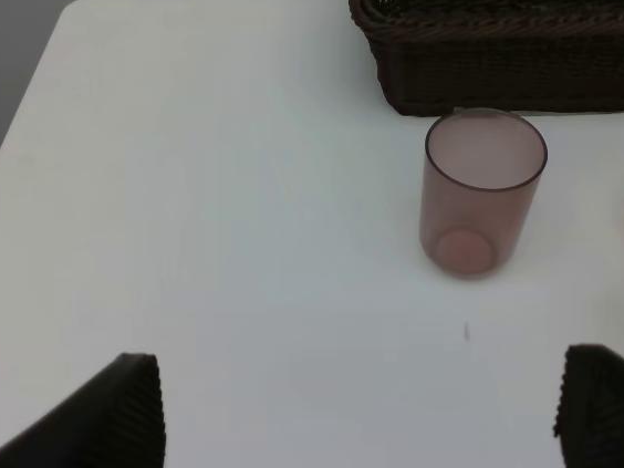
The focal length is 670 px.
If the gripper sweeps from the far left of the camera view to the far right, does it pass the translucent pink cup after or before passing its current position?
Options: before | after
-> after
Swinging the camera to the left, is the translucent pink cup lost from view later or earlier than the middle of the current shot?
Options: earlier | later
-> earlier
